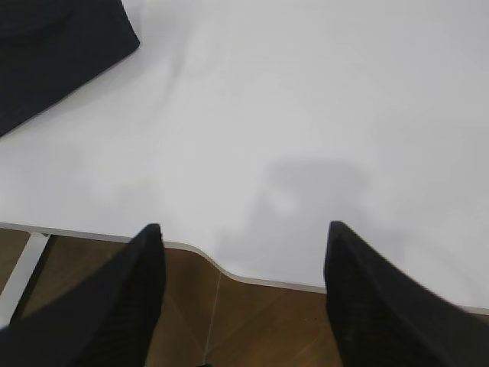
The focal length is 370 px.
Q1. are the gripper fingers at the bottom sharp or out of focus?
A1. out of focus and blurry

Q2. In the wrist camera image, what side-to-side and up-down translation aligns the tool tip with the spot @ <53, 53> in mm? Reply in plain English.
A2. About 213mm to the left and 14mm up.

Q3. Along the gripper's pointing direction, how far is the fingertip plane from the spot @ <53, 53> in mm? Reply in plain English.
A3. Around 365mm to go.

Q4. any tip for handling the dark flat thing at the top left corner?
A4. grip it gently by an edge

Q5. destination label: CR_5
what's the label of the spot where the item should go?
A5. the item should go to the spot labelled CR_5.

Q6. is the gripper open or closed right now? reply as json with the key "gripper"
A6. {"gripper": "open"}

